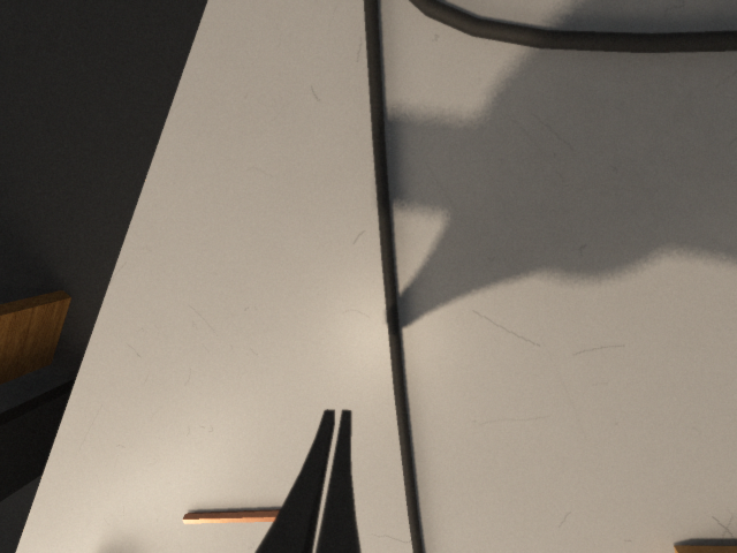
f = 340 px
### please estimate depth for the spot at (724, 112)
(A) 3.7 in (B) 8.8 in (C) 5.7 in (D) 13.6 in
A

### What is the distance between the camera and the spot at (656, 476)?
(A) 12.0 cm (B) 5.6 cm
A

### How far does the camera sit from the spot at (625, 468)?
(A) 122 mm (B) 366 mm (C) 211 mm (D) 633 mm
A

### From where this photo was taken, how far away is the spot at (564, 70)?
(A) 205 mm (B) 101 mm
B

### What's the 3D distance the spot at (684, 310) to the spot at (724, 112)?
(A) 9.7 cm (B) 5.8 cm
B

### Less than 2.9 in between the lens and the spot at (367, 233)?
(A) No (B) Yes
A

